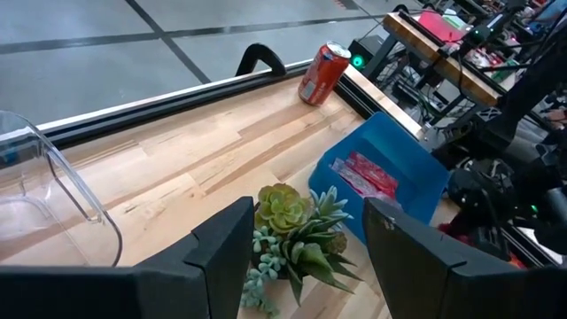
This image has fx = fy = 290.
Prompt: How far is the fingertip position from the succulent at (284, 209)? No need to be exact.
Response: 0.21 meters.

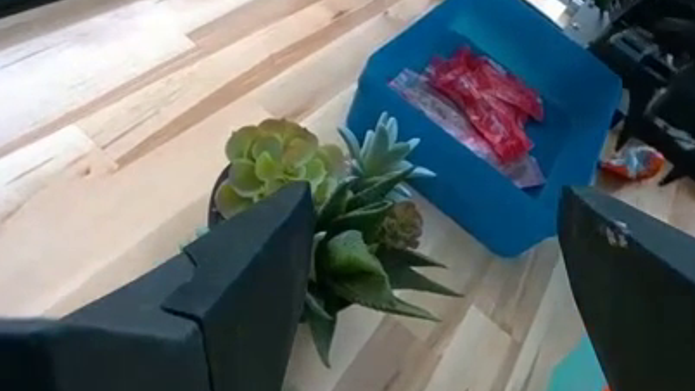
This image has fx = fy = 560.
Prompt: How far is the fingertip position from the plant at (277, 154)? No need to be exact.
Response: 0.20 meters.

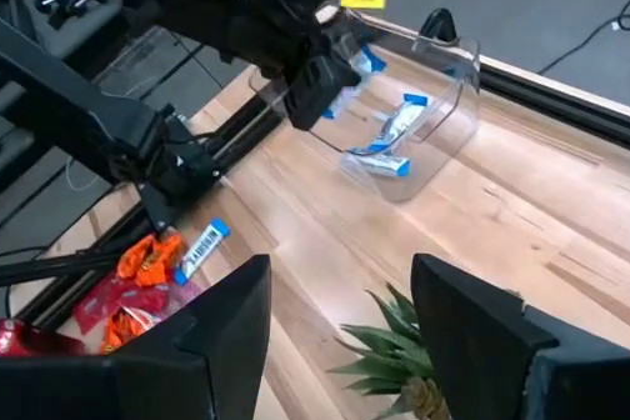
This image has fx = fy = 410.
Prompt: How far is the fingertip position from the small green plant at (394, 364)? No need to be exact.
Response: 0.20 meters.

